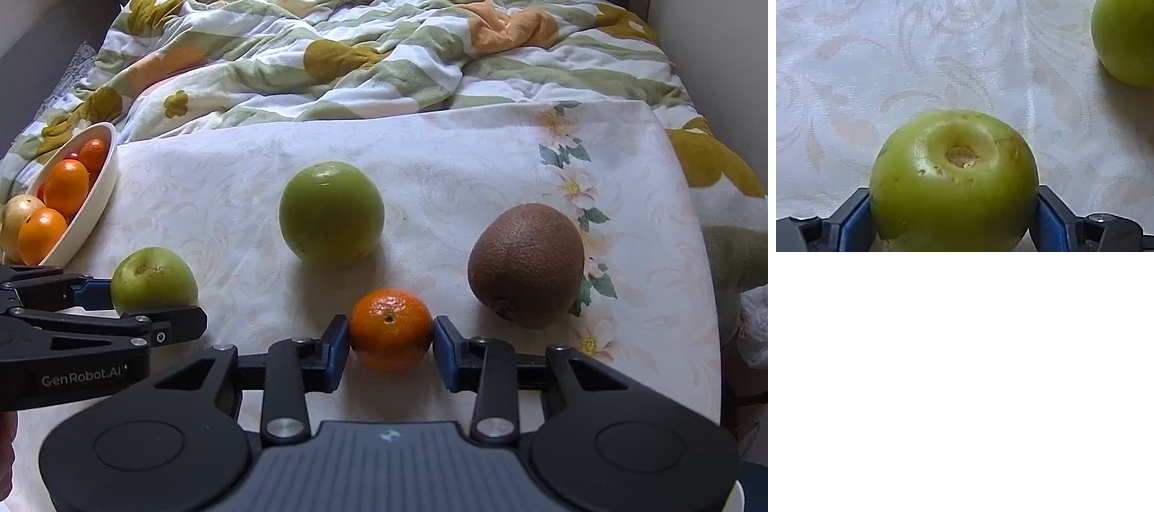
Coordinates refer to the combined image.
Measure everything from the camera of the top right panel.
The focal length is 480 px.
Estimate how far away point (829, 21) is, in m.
0.197
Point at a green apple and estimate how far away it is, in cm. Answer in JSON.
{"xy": [954, 190], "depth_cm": 11.6}
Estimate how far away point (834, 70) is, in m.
0.186
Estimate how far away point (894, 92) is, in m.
0.185
